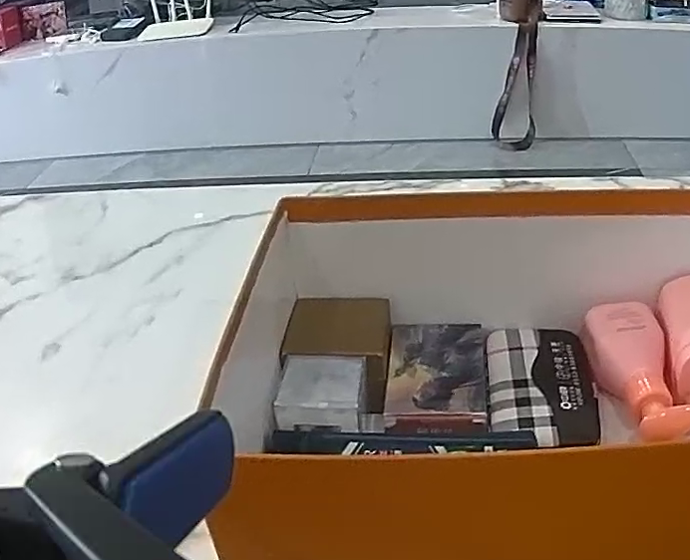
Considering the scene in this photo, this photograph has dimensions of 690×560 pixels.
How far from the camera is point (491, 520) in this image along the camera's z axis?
258mm

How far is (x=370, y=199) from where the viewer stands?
1.428 ft

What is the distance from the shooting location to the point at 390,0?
2.014m

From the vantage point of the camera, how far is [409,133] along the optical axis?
1.920 meters

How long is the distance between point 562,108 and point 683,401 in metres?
1.569

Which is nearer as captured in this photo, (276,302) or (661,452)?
(661,452)

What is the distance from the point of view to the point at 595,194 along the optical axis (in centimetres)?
41.7

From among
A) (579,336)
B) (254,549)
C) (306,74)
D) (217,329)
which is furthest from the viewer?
(306,74)

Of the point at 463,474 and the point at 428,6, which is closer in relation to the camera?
the point at 463,474

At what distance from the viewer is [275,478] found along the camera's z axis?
26.0cm

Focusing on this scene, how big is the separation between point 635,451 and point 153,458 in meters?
0.189

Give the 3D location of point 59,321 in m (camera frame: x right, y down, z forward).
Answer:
(-0.230, 0.034, 0.569)

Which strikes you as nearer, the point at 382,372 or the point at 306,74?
the point at 382,372

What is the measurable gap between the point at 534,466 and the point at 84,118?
1994 mm

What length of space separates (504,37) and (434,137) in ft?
1.051

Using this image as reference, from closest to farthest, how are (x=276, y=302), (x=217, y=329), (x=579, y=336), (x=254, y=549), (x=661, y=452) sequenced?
1. (x=661, y=452)
2. (x=254, y=549)
3. (x=276, y=302)
4. (x=579, y=336)
5. (x=217, y=329)

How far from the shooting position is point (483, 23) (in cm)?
179.2

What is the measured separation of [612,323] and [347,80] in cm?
154.8

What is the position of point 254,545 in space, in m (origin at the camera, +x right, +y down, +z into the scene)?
(-0.038, 0.103, 0.277)

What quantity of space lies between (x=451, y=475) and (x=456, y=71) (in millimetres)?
1698

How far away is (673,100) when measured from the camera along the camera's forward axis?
177.6 cm

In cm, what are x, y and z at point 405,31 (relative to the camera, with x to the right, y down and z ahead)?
(13.9, -61.9, 178.9)

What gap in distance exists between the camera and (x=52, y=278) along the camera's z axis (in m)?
0.628
